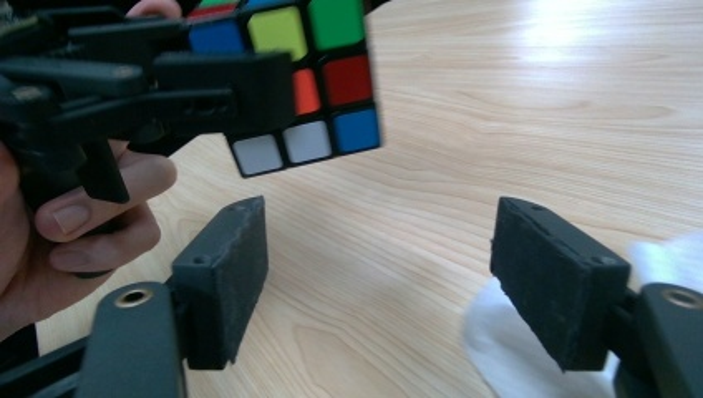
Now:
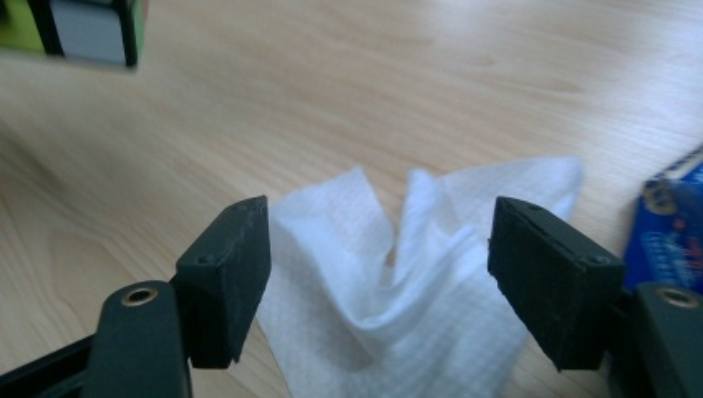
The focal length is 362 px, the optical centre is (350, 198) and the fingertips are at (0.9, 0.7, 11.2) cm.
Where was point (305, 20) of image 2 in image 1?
[449, 109]
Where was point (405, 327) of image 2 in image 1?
out of view
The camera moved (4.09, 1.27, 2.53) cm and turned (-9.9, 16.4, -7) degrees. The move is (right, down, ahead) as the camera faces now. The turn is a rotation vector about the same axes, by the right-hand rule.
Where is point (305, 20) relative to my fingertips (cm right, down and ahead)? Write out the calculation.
Same point in image 1: (449, 109)
Lens distortion: small
Corrected for the turn = (449, 109) rotated by (9.9, -16.4, 7) degrees = (360, 51)
Disparity in x = 360 - 305 = 55 px
Pixels from centre = 360 - 350 = 10 px
Depth = (focal length × move right - pixels from centre × move ahead) / disparity = (362 × 4.09 - 10 × 2.53) / 55 = (1480.58 - 25.3) / 55 = 1455.28 / 55 = 26.5 cm
Right of the camera = (x - centre x) × depth / focal length = (305 - 350) × 26.5 / 362 = -3.3 cm
Down from the camera = (y - centre y) × depth / focal length = (20 - 198) × 26.5 / 362 = -13.0 cm
Offset = (right, down, depth) - fingertips = (-3.3, -13.0, 26.5) - (0.9, 0.7, 11.2) = (-4.2, -13.7, 15.3) cm
Between the fingers? no
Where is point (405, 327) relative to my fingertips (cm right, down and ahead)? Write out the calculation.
Same point in image 1: out of view, so can't triangulate
Depth by eye ≈ 12.4 cm
Right of the camera = (x - centre x) × depth / focal length = (405 - 350) × 12.4 / 362 = 1.9 cm
Down from the camera = (y - centre y) × depth / focal length = (327 - 198) × 12.4 / 362 = 4.4 cm
Offset = (right, down, depth) - fingertips = (1.9, 4.4, 12.4) - (0.9, 0.7, 11.2) = (1.0, 3.7, 1.2) cm
Between the fingers? no
